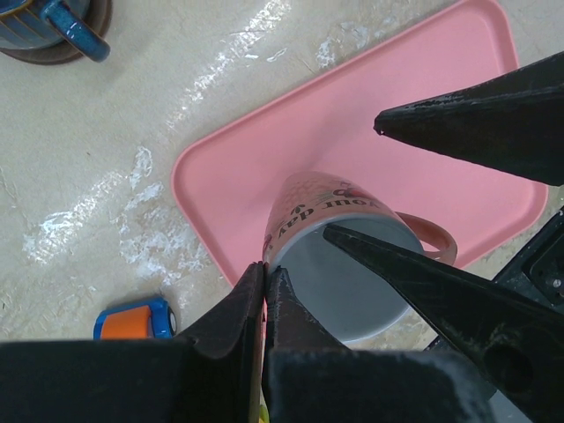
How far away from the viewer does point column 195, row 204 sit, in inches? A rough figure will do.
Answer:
about 11 in
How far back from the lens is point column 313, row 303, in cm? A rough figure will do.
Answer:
about 16 cm
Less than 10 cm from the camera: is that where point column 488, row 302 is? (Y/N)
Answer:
Y
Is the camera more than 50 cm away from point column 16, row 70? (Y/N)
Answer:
N
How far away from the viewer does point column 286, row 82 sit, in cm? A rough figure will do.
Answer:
about 27 cm
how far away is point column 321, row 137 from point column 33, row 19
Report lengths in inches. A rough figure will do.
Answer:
about 8 in
